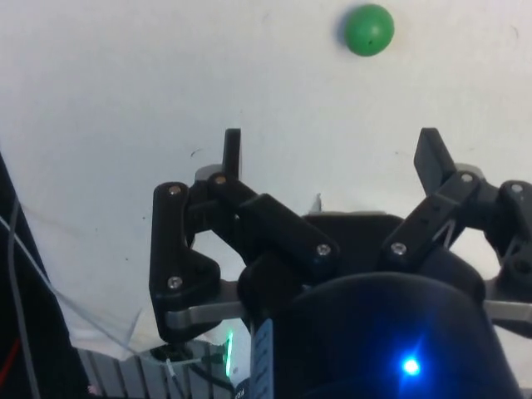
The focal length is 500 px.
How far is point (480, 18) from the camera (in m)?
0.457
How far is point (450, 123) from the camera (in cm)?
52.8
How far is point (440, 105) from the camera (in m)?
0.516
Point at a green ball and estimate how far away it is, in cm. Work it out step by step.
Location: (370, 29)
Edges: (345, 30), (393, 30)
Size in the image = 393 - 345 = 48 px
Actual size ~ 4.1 cm
Distance = focal length * actual size / size in the image = 500 * 4.1 / 48 = 42.7 cm
